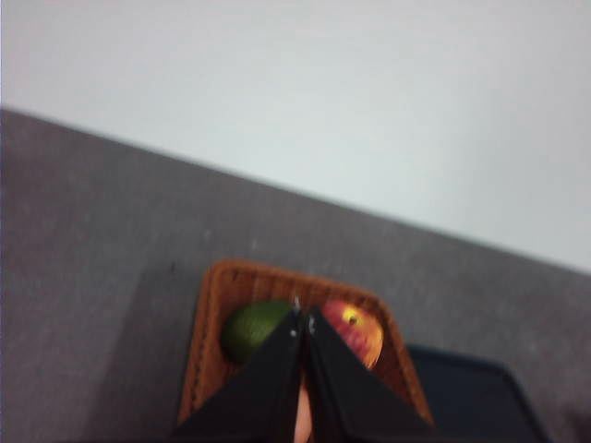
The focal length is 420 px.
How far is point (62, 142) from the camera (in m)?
0.619
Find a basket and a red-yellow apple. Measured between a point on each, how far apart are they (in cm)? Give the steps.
Basket: at (235, 283), depth ~ 41.8 cm
Red-yellow apple: at (355, 325), depth ~ 37.9 cm
Gap in the image plane ~ 12.0 cm
Depth gap = 41.8 - 37.9 = 3.9 cm
Straight-line distance = sqrt(gap in the image plane**2 + depth gap**2) = sqrt(12.0**2 + 3.9**2) = 12.6 cm
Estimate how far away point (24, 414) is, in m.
0.299
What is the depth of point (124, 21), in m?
0.597
